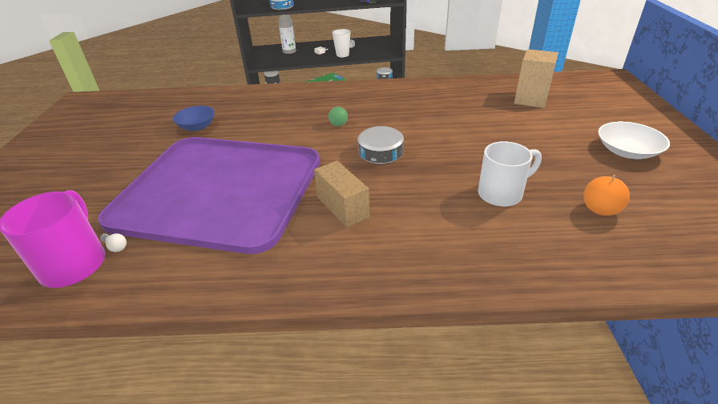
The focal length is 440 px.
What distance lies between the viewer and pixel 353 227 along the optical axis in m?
0.663

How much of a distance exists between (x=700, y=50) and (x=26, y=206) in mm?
1174

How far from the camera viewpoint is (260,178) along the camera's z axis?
769 mm

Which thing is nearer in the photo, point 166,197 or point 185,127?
point 166,197

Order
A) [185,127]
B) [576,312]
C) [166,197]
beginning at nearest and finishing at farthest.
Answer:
[576,312] < [166,197] < [185,127]

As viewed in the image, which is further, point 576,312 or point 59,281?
point 59,281

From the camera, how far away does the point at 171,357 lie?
3.875 feet

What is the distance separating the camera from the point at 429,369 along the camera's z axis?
1123mm

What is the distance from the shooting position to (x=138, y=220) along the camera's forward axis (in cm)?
69.2

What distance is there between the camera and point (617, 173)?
744 mm

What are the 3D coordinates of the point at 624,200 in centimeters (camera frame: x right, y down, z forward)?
(38.2, -0.2, 62.7)

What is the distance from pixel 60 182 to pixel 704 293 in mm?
1011

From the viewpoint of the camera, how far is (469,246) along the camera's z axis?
622 mm

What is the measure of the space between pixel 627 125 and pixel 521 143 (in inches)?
7.79

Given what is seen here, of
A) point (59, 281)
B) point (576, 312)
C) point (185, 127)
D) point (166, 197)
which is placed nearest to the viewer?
point (576, 312)

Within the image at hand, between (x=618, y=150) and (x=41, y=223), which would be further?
(x=618, y=150)

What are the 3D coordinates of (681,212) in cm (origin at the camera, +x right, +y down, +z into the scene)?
(48.8, 1.6, 66.0)

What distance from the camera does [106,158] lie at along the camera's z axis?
0.847m

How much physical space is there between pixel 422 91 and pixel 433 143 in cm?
23.1

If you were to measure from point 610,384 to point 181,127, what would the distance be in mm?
1167

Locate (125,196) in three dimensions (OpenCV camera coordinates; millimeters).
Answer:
(-396, -9, 739)

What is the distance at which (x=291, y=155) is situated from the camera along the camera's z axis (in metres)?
0.822

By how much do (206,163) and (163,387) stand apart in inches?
25.94
